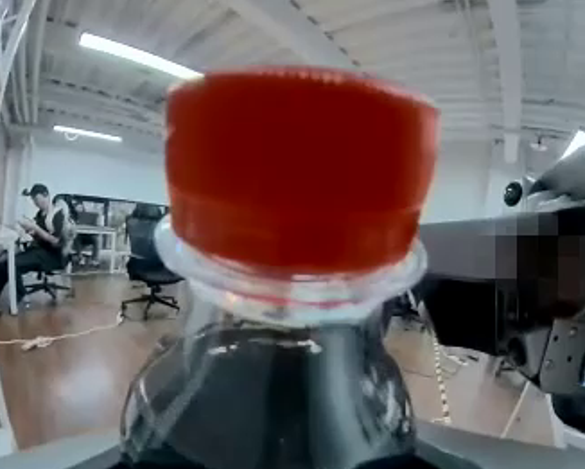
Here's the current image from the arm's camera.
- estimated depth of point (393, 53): 2.432 metres
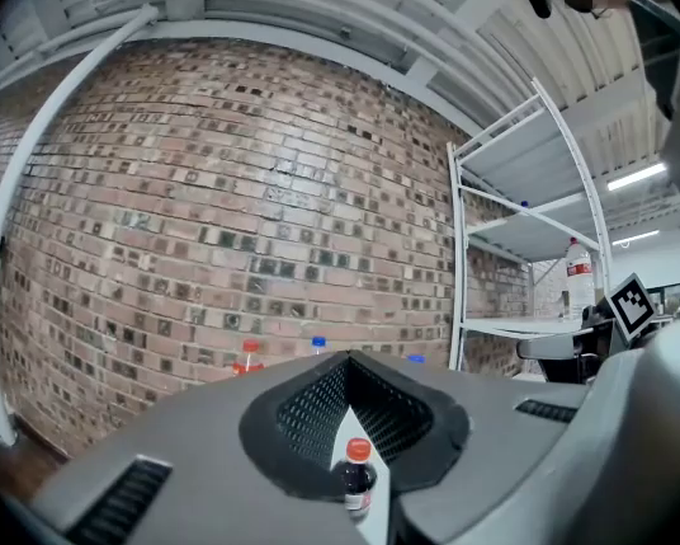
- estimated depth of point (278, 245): 0.609 metres
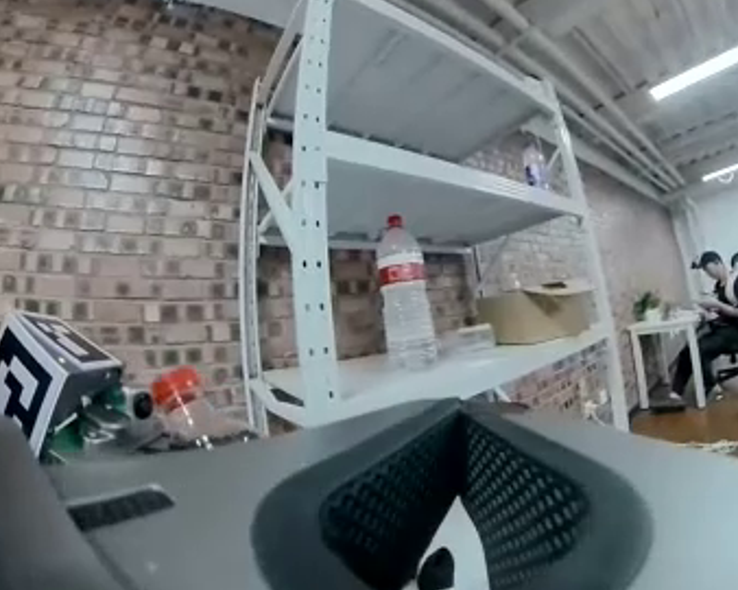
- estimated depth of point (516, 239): 1.708 metres
